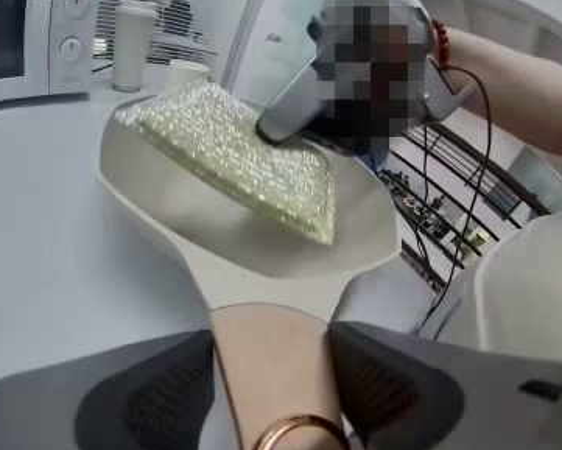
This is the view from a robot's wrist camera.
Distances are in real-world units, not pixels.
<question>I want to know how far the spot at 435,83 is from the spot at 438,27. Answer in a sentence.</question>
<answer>Going straight from the spot at 435,83 to the spot at 438,27 covers 7.5 cm.</answer>
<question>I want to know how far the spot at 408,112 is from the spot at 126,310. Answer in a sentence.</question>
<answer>Going straight from the spot at 408,112 to the spot at 126,310 covers 26.5 cm.</answer>
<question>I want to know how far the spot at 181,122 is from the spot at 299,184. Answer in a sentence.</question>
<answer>Going straight from the spot at 181,122 to the spot at 299,184 covers 8.4 cm.</answer>
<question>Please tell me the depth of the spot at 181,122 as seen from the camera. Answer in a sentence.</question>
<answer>The spot at 181,122 is at a depth of 12.6 cm.</answer>
